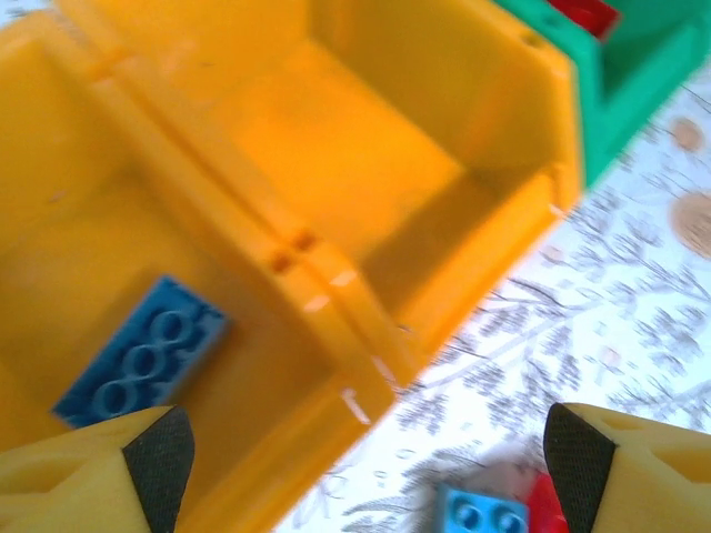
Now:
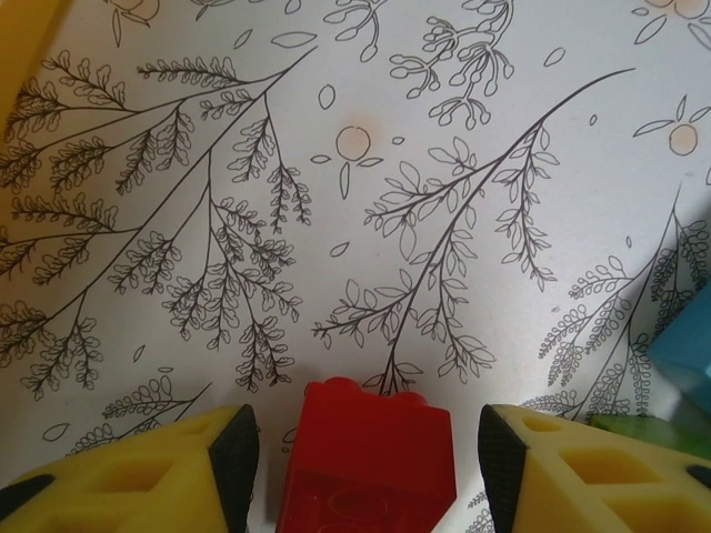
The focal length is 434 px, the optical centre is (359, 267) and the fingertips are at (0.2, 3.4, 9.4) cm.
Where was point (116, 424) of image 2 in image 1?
[439, 462]
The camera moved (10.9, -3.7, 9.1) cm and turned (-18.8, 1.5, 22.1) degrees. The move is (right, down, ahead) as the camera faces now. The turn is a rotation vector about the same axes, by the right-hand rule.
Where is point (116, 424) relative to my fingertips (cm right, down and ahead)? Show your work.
In image 1: (439, 462)
Lens distortion: small
Corrected for the turn = (439, 462) rotated by (18.8, -1.5, -22.1) degrees = (458, 273)
Disparity in x = 458 - 116 = 342 px
Pixels from centre = 458 - 359 = 99 px
Depth = (focal length * move right - pixels from centre * move ahead) / disparity = (434 * 10.9 - 99 * 9.1) / 342 = (4730.6 - 900.9) / 342 = 3829.7 / 342 = 11.2 cm
Right of the camera = (x - centre x) * depth / focal length = (116 - 359) * 11.2 / 434 = -6.3 cm
Down from the camera = (y - centre y) * depth / focal length = (424 - 267) * 11.2 / 434 = 4.1 cm
Offset = (right, down, depth) - fingertips = (-6.3, 4.1, 11.2) - (0.2, 3.4, 9.4) = (-6.5, 0.7, 1.8) cm
Between the fingers? no
